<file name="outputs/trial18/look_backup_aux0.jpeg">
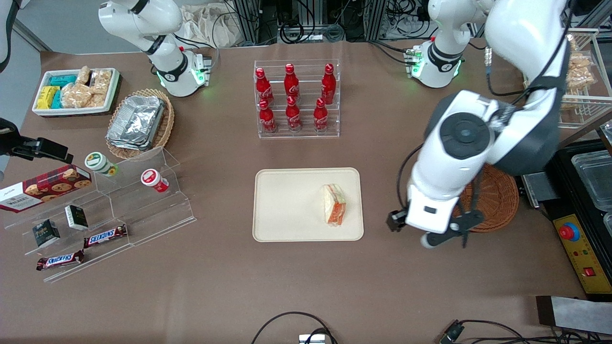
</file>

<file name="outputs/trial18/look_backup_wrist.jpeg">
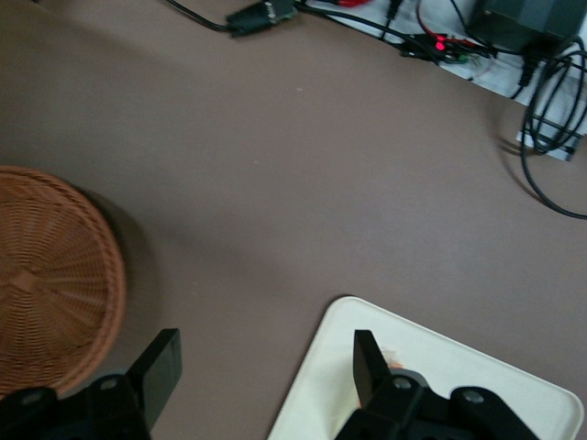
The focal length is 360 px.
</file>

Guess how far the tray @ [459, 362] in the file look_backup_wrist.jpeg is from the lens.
485 millimeters
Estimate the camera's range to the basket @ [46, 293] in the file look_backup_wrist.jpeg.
464 millimeters
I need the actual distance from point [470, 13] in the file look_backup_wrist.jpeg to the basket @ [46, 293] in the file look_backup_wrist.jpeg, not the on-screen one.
671 millimeters
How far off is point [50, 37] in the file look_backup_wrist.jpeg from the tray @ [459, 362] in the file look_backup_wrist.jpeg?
706 millimeters
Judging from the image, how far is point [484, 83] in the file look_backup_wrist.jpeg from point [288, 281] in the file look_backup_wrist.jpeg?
376 millimeters
